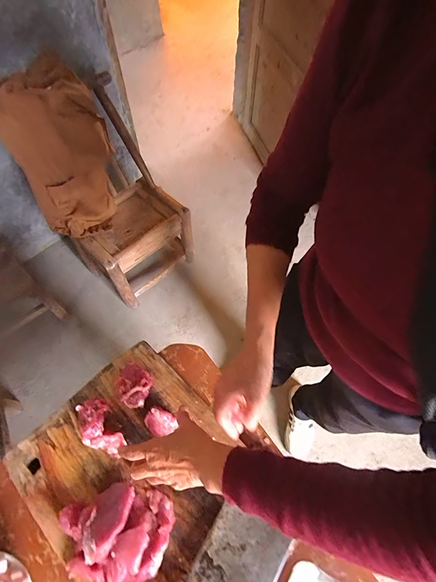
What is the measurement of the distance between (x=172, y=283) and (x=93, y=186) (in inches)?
20.18

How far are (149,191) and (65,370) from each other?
0.790 meters

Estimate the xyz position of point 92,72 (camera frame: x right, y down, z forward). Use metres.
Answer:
(-0.443, -0.769, 1.028)

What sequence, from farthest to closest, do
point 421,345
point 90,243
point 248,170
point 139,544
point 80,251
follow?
point 248,170
point 80,251
point 90,243
point 139,544
point 421,345

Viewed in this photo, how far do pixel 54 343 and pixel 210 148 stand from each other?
4.541 ft

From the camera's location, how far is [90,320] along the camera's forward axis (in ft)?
4.083

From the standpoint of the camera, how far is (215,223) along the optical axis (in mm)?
1509

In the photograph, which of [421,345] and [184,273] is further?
[184,273]

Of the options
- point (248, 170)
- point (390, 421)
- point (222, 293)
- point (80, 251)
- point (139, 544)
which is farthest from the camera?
point (248, 170)

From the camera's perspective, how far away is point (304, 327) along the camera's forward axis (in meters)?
0.496

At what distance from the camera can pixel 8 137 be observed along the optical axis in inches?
34.86

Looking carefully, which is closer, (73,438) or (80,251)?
(73,438)

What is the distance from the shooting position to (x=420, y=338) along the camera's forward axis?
0.215 metres

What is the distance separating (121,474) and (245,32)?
6.181 feet

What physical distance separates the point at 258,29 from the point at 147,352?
1615 mm

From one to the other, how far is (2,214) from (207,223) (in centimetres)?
86.1

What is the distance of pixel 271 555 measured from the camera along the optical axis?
390mm

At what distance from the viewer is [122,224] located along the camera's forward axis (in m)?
1.102

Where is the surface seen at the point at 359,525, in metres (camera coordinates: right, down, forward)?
(0.107, 0.177, 0.220)

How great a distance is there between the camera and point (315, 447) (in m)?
1.030

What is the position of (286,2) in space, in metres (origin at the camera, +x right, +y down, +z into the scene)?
(0.266, -1.118, 1.133)

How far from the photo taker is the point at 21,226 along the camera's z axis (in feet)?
4.018

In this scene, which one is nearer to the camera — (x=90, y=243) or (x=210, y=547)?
(x=210, y=547)
